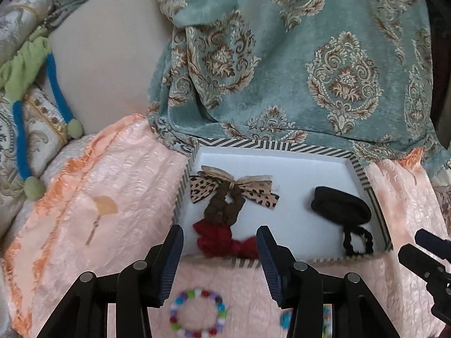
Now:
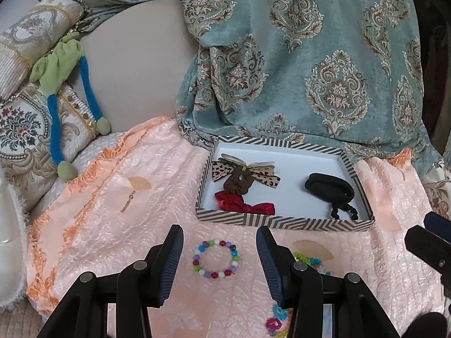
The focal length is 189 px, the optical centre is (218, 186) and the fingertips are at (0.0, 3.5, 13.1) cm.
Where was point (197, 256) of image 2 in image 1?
[173, 311]
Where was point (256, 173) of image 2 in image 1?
[247, 191]
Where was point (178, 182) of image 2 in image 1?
[147, 207]
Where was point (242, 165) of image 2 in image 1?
[229, 181]
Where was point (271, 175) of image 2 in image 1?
[268, 193]
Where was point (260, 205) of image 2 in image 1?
[253, 239]
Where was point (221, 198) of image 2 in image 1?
[202, 232]
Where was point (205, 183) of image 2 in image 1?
[180, 208]
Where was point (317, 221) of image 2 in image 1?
[328, 260]
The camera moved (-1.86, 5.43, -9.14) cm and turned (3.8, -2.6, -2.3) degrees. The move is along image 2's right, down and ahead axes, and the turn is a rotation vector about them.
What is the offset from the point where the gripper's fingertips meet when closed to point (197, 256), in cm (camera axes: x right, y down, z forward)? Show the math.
In image 1: (173, 311)
Lens distortion: too large to triangulate
Estimated depth ≈ 26.8 cm
Right of the camera ≈ -3.3 cm
Down from the camera ≈ 10.5 cm
Offset = (right, down, depth) - fingertips = (-3.3, 10.5, 26.8) - (0.0, 3.5, 13.1) = (-3.3, 7.0, 13.7) cm
If I closed now, would that point be between the fingertips? no
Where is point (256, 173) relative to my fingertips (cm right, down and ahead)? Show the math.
In image 1: (247, 191)
Lens distortion: small
With the camera's turn undone = (247, 191) rotated by (-3.8, 2.6, 2.3) degrees = (256, 205)
Parallax in y = 205 - 173 = 32 px
Pixels from centre = 205 - 186 = 19 px
Depth = (focal length × move down - pixels from centre × move ahead) / parallax = (189 × 5.43 - 19 × (-9.14)) / 32 = (1026.27 - (-173.66)) / 32 = 1199.93 / 32 = 37.5 cm
Right of the camera = (x - centre x) × depth / focal length = (256 - 218) × 37.5 / 189 = 7.5 cm
Down from the camera = (y - centre y) × depth / focal length = (173 - 186) × 37.5 / 189 = -2.6 cm
Offset = (right, down, depth) - fingertips = (7.5, -2.6, 37.5) - (0.0, 3.5, 13.1) = (7.5, -6.1, 24.4) cm
If I closed now, would that point be between the fingertips? no
